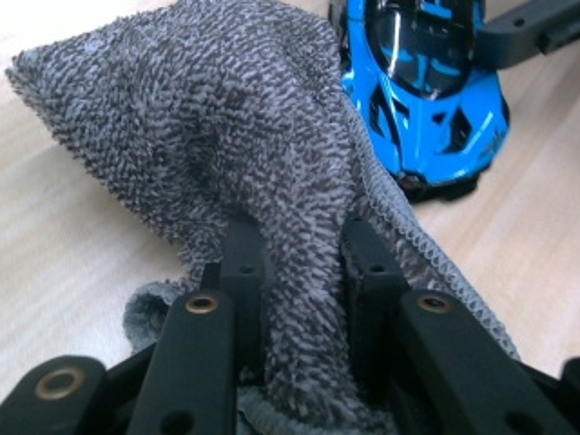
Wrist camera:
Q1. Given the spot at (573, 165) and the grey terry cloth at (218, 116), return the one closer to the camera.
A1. the grey terry cloth at (218, 116)

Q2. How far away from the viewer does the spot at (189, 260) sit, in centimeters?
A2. 9.8 centimeters

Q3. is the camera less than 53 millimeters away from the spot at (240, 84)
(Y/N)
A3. N

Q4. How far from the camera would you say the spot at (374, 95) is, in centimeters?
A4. 13.8 centimeters

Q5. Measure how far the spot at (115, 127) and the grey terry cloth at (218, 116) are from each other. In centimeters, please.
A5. 2.5 centimeters

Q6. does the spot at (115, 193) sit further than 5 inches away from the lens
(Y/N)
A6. N

